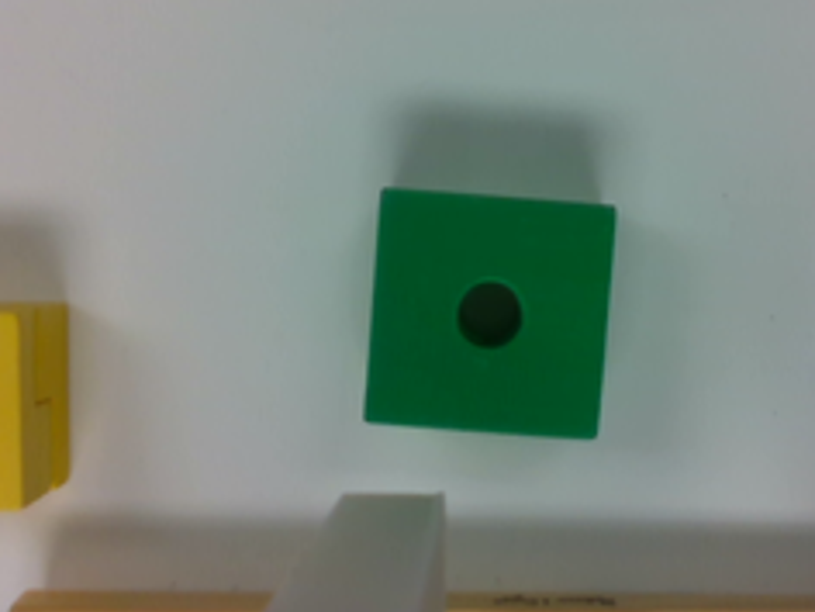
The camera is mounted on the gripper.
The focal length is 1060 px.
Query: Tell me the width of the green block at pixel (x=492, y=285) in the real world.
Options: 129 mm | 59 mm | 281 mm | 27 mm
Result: 59 mm
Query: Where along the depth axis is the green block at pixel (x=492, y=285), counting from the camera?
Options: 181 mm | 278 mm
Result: 278 mm
